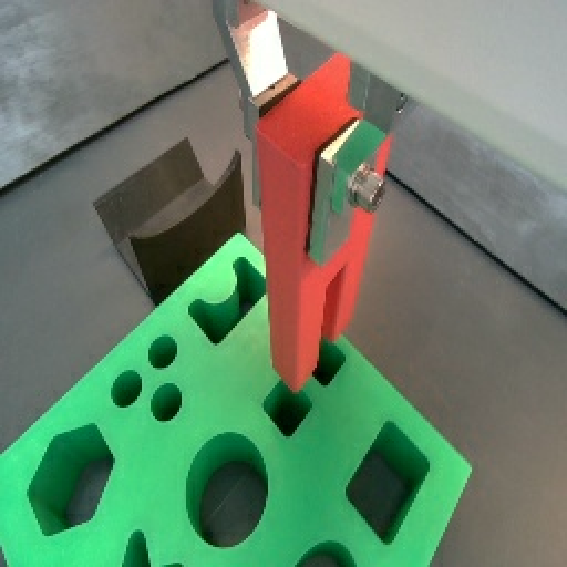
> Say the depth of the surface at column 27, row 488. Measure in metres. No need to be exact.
about 0.22 m
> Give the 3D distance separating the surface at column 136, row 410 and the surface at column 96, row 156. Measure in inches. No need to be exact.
about 12 in
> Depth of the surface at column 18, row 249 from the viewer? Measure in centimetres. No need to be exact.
about 37 cm
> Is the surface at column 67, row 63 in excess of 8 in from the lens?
yes
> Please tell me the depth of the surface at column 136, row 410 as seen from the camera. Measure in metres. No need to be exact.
about 0.24 m
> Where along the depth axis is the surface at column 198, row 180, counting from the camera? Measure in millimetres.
about 414 mm
